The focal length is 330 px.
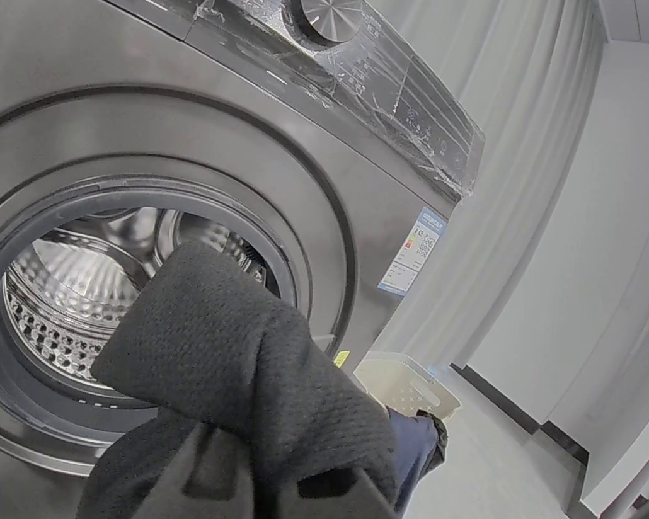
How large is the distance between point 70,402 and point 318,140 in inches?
15.95

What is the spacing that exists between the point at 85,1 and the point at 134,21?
0.118 ft

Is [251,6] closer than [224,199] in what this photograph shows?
Yes

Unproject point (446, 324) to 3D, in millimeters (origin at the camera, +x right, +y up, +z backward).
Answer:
(714, -389, -1921)

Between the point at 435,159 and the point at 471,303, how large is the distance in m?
1.862

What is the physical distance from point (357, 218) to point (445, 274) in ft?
4.611

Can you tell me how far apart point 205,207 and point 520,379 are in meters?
2.537

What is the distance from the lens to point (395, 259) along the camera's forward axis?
0.401m

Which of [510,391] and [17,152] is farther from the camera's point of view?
[510,391]

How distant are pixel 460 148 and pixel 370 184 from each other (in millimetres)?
143

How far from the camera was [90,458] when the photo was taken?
31.6cm

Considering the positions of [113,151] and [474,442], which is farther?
[474,442]

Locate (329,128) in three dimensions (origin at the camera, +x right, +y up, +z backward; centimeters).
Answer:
(0.7, 11.2, -26.7)

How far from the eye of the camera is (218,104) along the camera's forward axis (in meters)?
0.213

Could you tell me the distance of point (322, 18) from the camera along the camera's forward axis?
202 mm

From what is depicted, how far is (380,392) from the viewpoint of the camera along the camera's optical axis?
1.071 meters

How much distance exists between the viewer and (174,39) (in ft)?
0.557

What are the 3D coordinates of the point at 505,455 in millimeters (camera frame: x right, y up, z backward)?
(982, -1050, -1565)

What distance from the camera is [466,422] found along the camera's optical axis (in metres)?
1.736

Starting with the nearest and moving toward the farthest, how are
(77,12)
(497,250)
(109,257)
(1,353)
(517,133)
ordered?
(77,12) → (1,353) → (109,257) → (517,133) → (497,250)

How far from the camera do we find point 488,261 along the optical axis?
1.854 metres

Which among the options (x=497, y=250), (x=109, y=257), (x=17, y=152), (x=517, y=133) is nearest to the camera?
(x=17, y=152)

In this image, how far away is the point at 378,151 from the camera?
0.308 metres
